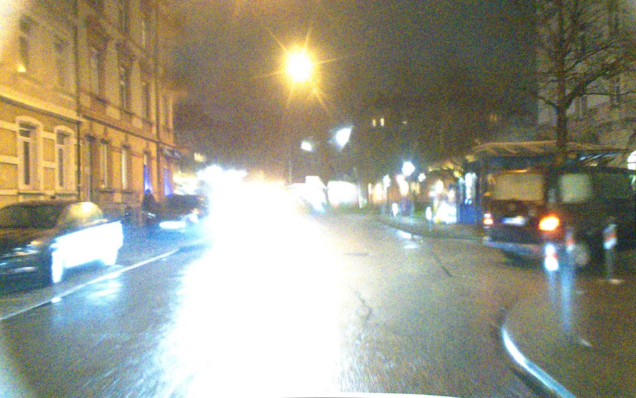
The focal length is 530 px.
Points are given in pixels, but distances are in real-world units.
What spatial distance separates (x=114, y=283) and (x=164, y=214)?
9650 mm

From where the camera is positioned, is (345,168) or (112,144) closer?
(112,144)

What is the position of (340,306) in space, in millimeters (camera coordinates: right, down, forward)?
(227, 1432, 7268)

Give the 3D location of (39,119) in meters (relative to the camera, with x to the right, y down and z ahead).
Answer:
(-9.45, -2.42, 17.84)

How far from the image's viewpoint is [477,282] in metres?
9.12

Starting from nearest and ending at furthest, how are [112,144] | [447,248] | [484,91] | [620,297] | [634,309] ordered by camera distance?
[634,309] < [620,297] < [447,248] < [484,91] < [112,144]

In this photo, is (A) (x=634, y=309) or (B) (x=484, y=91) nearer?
(A) (x=634, y=309)

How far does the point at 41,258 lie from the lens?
930cm

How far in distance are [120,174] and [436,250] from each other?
1716 cm

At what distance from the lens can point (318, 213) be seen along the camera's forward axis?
46.7 metres

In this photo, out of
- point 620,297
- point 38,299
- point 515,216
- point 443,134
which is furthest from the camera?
point 443,134

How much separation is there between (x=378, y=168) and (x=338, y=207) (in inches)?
453

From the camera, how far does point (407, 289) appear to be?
842 centimetres

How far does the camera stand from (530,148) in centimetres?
2053

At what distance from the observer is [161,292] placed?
28.0 feet

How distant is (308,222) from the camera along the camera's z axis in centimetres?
4679

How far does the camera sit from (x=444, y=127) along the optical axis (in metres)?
32.0

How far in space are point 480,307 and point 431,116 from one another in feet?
87.1

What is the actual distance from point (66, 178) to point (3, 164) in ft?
14.6

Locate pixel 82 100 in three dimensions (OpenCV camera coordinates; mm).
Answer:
(-9477, -3570, 21043)

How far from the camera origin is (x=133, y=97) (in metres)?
27.2

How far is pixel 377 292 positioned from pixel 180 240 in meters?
12.8

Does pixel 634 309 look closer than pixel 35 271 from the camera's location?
Yes
